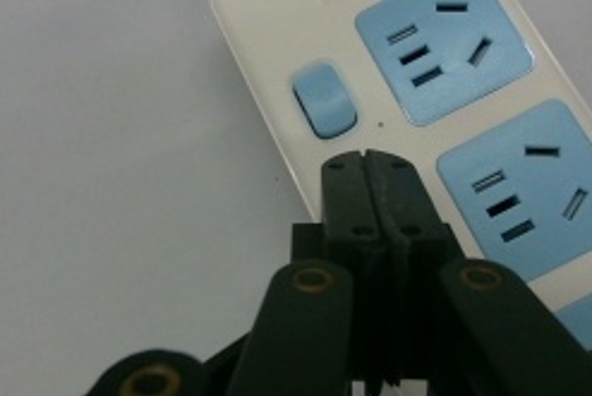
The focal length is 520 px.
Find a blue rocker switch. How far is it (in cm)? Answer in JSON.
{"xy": [319, 90], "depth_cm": 12.9}
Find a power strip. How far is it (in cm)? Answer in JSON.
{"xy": [396, 61], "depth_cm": 12.9}
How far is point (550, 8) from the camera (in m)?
0.160
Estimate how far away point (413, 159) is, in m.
0.124
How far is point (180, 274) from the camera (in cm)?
15.5
